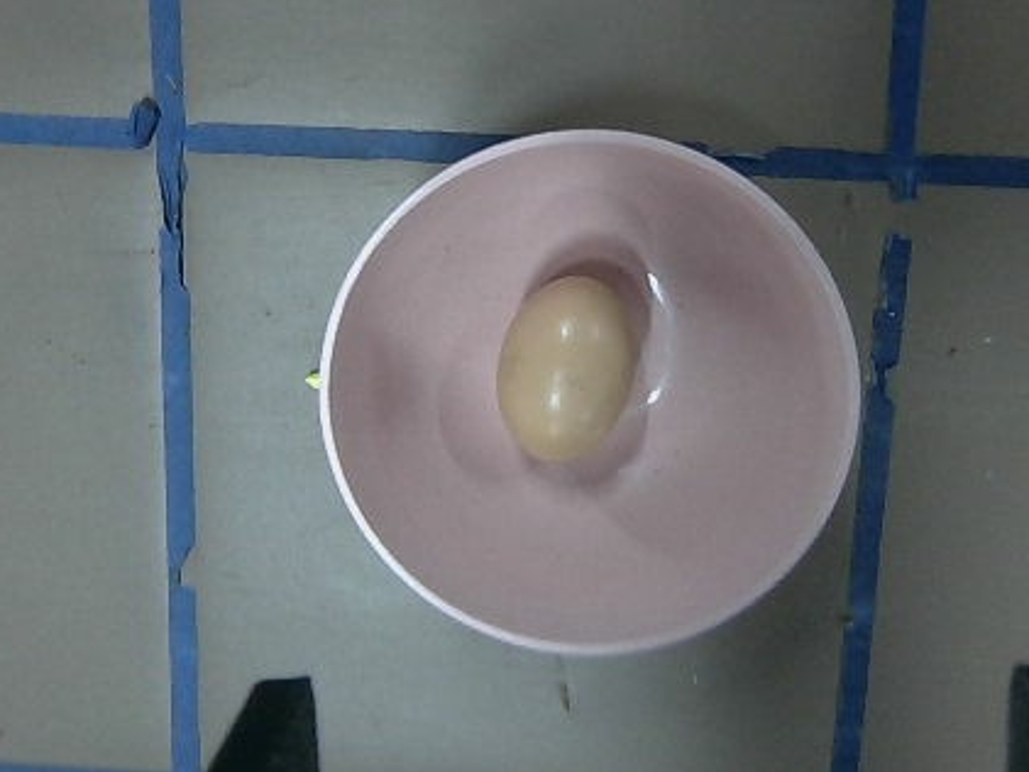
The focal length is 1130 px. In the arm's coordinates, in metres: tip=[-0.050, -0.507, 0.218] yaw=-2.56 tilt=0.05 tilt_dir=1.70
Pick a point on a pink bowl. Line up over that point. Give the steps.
Pink bowl: pixel (626, 548)
Spot straight below the gripper: (624, 389)
Error right in the picture ≈ 0.000 m
Error up in the picture ≈ -0.049 m
Picture right, in the arm's axes = (cos(yaw), sin(yaw)) = (cos(-2.56), sin(-2.56)) = (-0.836, -0.549)
Picture up, in the arm's axes = (-sin(yaw), cos(yaw)) = (0.549, -0.836)
Move = error right · picture right + error up · picture up = 0.000 · (-0.836, -0.549) + (-0.049) · (0.549, -0.836) = (-0.027, 0.041) m
Target = tip + move = (-0.050, -0.507) + (-0.027, 0.041) = (-0.077, -0.466) m
Distance to move = √((-0.027)² + 0.041²) = 0.049 m
Lined up before moving (within 0.02 m)? 0.049 ≥ 0.02, so no
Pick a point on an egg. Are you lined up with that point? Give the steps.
Egg: pixel (568, 353)
Spot straight below the gripper: (624, 389)
Error right in the picture ≈ -0.016 m
Error up in the picture ≈ 0.013 m
Picture right, in the arm's axes = (cos(yaw), sin(yaw)) = (cos(-2.56), sin(-2.56)) = (-0.836, -0.549)
Picture up, in the arm's axes = (-sin(yaw), cos(yaw)) = (0.549, -0.836)
Move = error right · picture right + error up · picture up = -0.016 · (-0.836, -0.549) + 0.013 · (0.549, -0.836) = (0.021, -0.002) m
Target = tip + move = (-0.050, -0.507) + (0.021, -0.002) = (-0.029, -0.509) m
Distance to move = √(0.021² + (-0.002)²) = 0.021 m
Lined up (within 0.02 m)? 0.021 ≥ 0.02, so no
